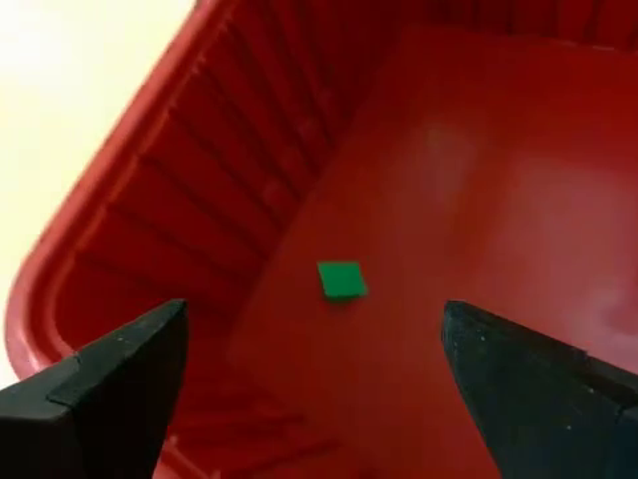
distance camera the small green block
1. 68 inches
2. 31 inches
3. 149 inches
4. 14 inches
4
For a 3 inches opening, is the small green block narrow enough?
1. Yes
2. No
1
